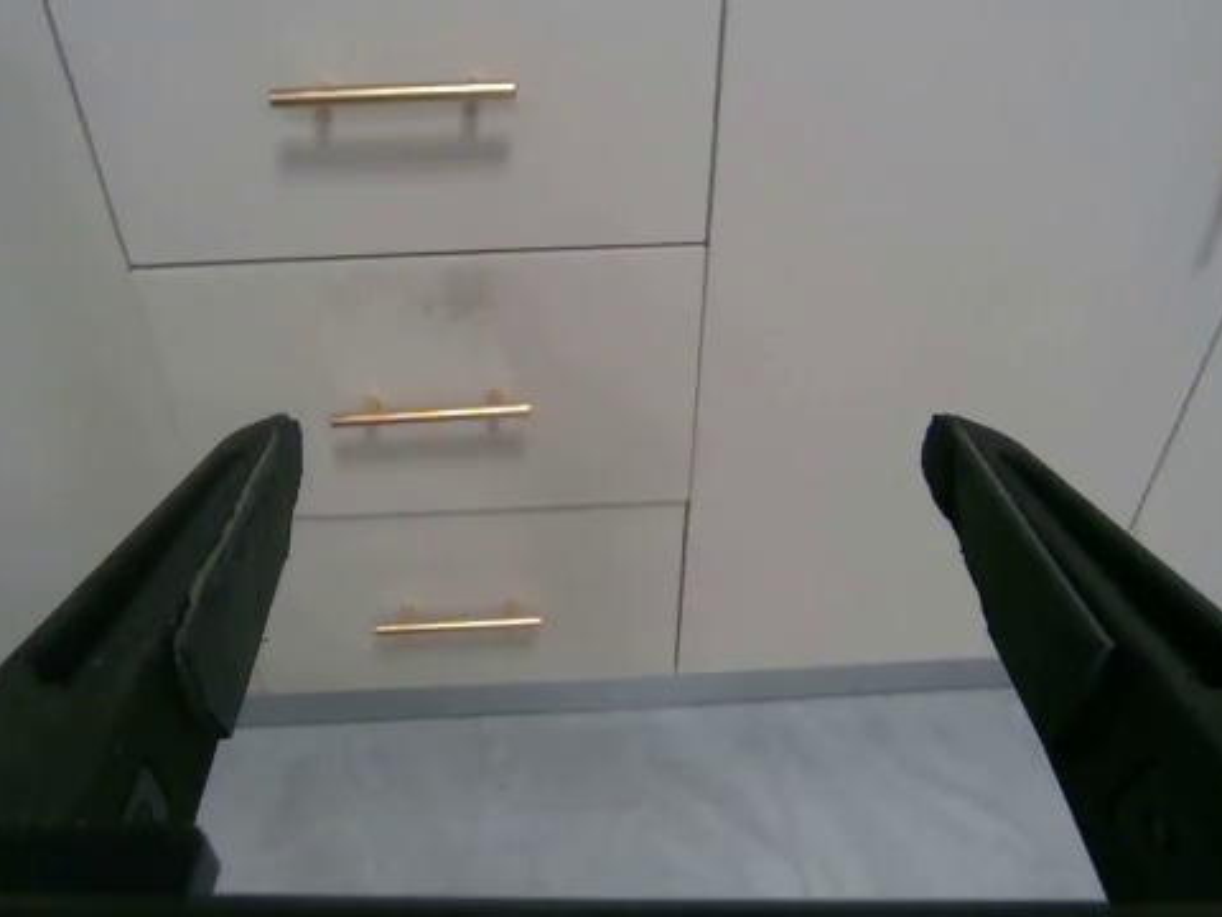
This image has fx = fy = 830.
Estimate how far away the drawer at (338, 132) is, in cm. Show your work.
True size ~ 41.3 cm
Endpoints: (92, 132), (711, 132)
Size in the image = 711 - 92 = 619 px
Distance from the camera = focal length * true size / size in the image = 830 * 41.3 / 619 = 55.4 cm
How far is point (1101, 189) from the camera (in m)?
0.599
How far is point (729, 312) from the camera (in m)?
0.646
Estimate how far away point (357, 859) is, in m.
0.752
